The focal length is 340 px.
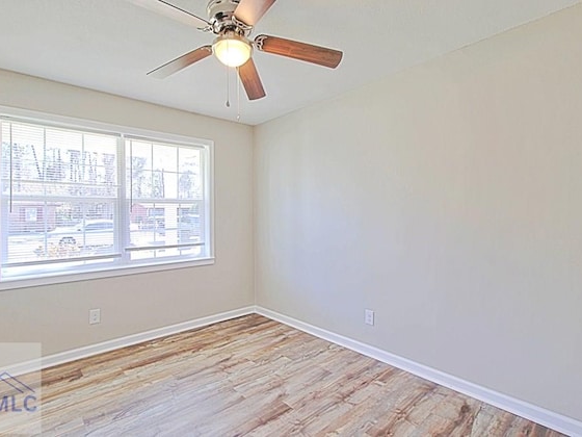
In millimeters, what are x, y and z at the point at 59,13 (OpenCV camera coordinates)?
(-1288, -1142, 1858)

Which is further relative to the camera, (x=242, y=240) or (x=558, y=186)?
(x=242, y=240)

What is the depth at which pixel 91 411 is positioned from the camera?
2.16 m

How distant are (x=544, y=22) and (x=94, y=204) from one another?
11.8 ft

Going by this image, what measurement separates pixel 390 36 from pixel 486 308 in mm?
1893

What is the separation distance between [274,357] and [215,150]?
7.62 feet

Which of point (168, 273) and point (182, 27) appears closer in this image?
point (182, 27)

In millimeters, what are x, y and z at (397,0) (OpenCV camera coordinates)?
(565, -1160, 1841)

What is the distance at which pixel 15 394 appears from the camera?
2348 mm

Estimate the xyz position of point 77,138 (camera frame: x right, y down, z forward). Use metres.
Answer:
(-1.92, -0.71, 3.00)

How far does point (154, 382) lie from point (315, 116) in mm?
2774

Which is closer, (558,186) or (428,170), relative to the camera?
(558,186)

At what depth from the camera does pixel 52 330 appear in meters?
2.81

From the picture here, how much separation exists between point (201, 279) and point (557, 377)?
10.2 ft

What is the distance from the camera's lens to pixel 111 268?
3153 mm

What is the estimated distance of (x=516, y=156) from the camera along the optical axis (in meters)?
2.18

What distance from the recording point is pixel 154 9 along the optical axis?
4.83ft

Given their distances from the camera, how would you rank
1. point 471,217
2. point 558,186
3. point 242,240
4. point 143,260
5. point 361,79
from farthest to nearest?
point 242,240, point 143,260, point 361,79, point 471,217, point 558,186

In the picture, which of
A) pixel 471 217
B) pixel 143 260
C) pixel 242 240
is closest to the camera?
pixel 471 217

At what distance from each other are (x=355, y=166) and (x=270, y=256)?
5.17 ft

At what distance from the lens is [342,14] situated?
77.0 inches

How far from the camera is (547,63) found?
2055mm

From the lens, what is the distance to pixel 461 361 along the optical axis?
246 cm
